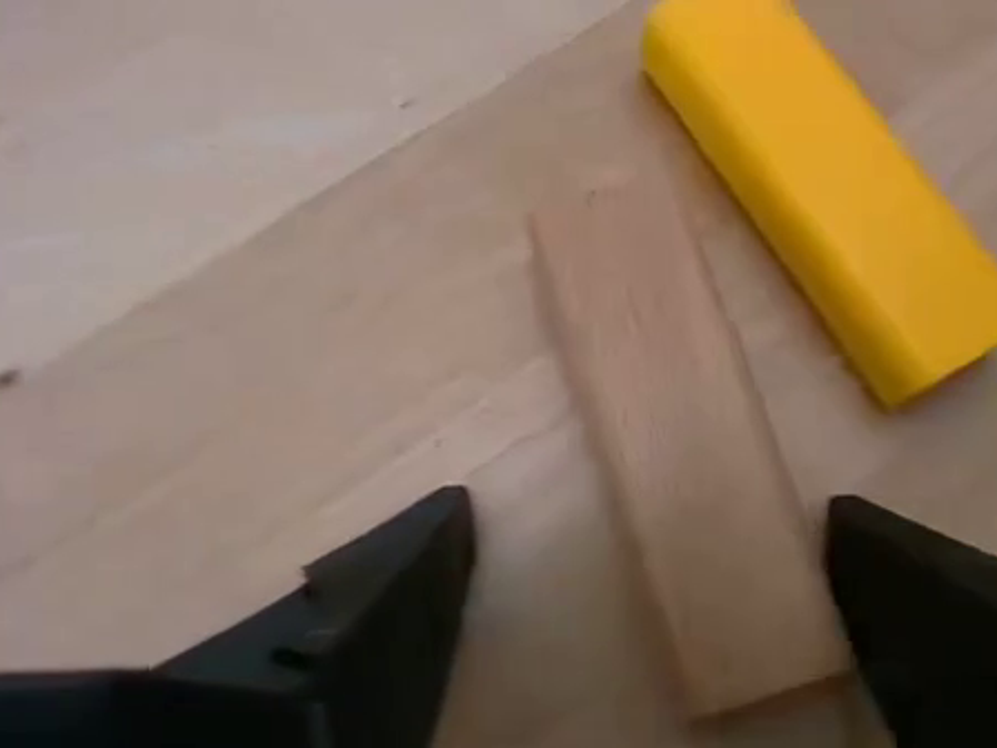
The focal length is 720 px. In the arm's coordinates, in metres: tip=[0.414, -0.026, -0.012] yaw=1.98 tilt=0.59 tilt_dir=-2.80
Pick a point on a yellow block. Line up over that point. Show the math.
Yellow block: at (900, 277)
Where the gripper would land: (648, 533)
Gap right in the picture ≈ 0.034 m
Gap up in the picture ≈ 0.034 m
Picture right, in the arm's axes = (cos(yaw), sin(yaw)) = (cos(1.98), sin(1.98)) = (-0.398, 0.917)
Picture up, in the arm's axes = (-sin(yaw), cos(yaw)) = (-0.917, -0.398)
Move = gap right · picture right + gap up · picture up = 0.034 · (-0.398, 0.917) + 0.034 · (-0.917, -0.398) = (-0.045, 0.018) m
Target = tip + move = (0.414, -0.026) + (-0.045, 0.018) = (0.369, -0.008) m
Distance to move = √((-0.045)² + 0.018²) = 0.048 m
Lined up before moving (within 0.02 m)? 0.048 ≥ 0.02, so no
